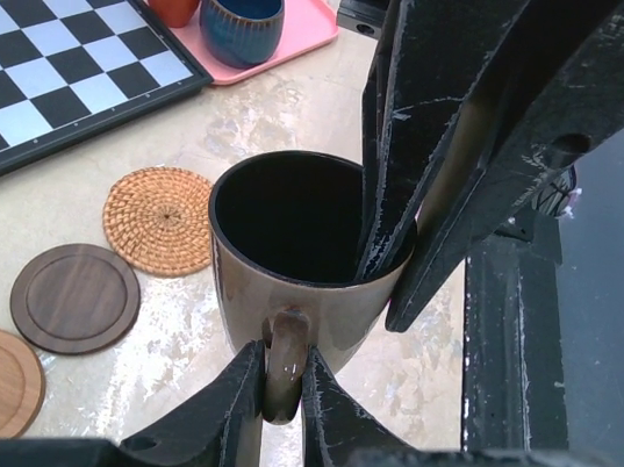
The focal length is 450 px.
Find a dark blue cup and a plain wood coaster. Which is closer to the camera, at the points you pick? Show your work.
Dark blue cup: at (243, 29), depth ~ 43.7 cm
Plain wood coaster: at (74, 301), depth ~ 33.9 cm
Compare the depths: 33.9 < 43.7
Closer: plain wood coaster
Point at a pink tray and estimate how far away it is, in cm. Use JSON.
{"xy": [309, 26], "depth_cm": 54.7}
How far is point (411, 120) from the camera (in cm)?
9.8
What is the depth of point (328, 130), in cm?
49.6
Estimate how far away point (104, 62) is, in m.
0.413
